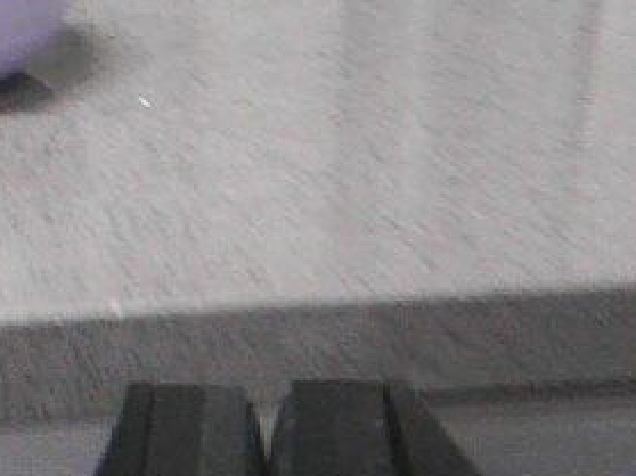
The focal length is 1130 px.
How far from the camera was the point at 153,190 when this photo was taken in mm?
417

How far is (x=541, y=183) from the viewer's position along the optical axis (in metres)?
0.43

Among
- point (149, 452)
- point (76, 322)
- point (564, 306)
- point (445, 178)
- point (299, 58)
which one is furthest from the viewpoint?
point (299, 58)

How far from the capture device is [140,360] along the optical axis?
0.35m

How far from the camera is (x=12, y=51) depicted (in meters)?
0.47

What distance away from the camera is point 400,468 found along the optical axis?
10.0 centimetres

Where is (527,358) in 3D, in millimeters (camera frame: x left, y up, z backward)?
(-69, -39, -377)

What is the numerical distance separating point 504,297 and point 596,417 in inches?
2.70

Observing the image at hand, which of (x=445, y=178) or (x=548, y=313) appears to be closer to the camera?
(x=548, y=313)

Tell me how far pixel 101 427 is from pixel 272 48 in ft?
0.80

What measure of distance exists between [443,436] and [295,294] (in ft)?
0.82

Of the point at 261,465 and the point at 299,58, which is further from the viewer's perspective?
the point at 299,58

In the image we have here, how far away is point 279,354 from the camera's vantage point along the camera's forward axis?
360mm

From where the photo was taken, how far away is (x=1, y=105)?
48.5 cm

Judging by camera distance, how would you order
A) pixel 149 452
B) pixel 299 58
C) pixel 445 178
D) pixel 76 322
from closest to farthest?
pixel 149 452, pixel 76 322, pixel 445 178, pixel 299 58

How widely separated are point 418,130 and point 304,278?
0.433ft

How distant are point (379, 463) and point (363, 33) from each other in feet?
1.64

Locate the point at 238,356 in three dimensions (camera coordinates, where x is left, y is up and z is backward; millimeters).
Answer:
(25, -37, -358)

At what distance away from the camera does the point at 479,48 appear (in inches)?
22.36

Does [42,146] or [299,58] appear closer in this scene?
[42,146]

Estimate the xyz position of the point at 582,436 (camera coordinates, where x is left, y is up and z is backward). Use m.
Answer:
(-0.092, -0.069, -0.405)

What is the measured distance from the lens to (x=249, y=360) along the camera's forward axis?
1.179 feet
